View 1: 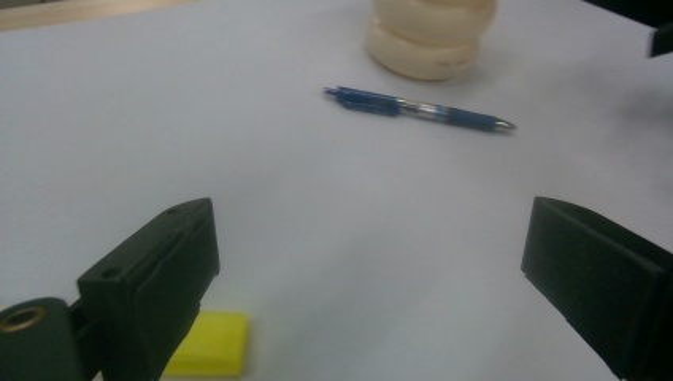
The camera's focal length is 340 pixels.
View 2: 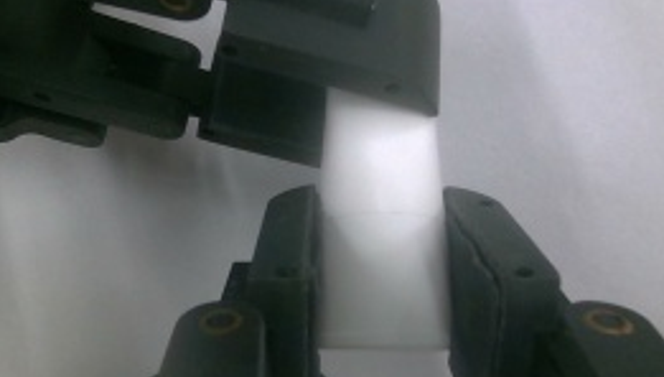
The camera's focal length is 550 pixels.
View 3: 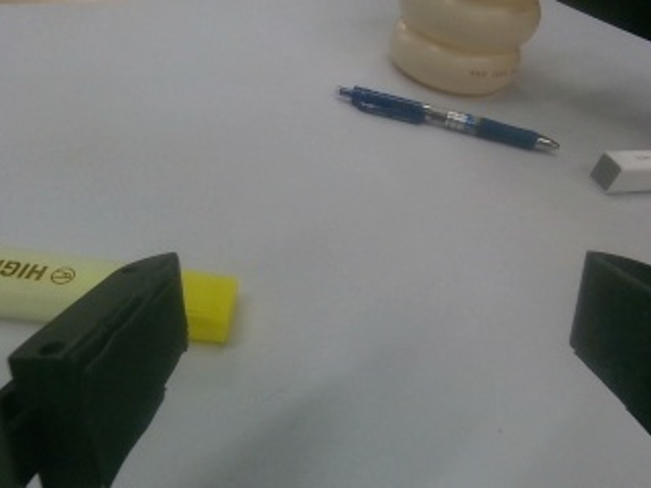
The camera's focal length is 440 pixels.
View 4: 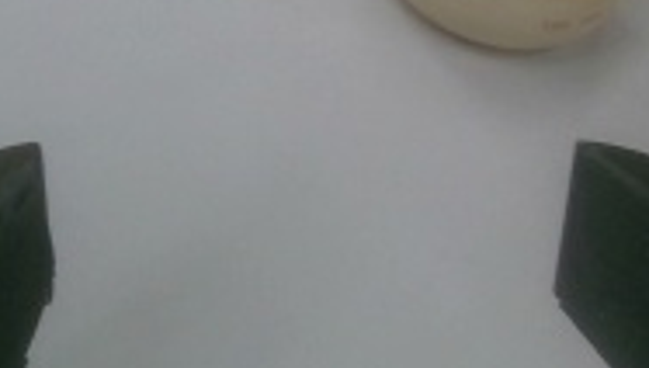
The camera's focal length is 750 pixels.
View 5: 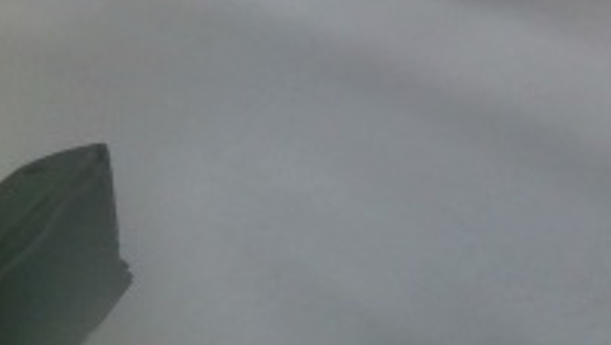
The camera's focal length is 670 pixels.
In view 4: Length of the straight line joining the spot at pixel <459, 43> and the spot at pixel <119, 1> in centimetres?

14.6 cm

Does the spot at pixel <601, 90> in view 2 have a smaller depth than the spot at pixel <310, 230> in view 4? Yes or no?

yes

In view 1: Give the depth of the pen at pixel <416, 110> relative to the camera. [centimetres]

25.6 cm

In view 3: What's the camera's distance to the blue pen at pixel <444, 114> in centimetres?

28.0 cm

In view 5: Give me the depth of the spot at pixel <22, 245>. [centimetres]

7.3 cm

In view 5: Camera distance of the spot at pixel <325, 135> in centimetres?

17.6 cm

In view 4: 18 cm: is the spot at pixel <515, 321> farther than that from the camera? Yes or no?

yes

